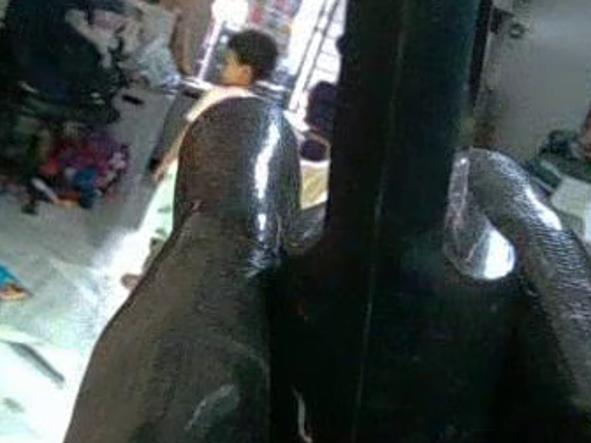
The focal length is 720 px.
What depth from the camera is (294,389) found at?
0.217 feet

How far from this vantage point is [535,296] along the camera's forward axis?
6.5 centimetres

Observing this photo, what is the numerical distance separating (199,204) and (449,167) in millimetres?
29

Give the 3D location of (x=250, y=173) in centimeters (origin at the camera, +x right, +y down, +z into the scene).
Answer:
(-0.5, -0.6, 8.1)

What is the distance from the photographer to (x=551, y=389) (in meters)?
0.059

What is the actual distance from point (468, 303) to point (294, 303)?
0.049 feet

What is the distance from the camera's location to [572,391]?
5.7 centimetres

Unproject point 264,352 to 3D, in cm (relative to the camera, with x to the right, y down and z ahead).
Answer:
(-0.3, 1.1, 6.2)

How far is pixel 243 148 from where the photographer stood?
8.6 centimetres

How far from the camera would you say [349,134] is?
5.8cm

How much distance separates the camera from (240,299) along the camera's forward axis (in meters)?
0.064

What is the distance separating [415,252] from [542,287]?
0.014 m

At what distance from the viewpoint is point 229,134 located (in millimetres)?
89

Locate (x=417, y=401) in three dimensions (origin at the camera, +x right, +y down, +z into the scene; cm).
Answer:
(1.0, 1.5, 6.3)

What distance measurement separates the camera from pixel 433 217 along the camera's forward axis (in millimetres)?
58
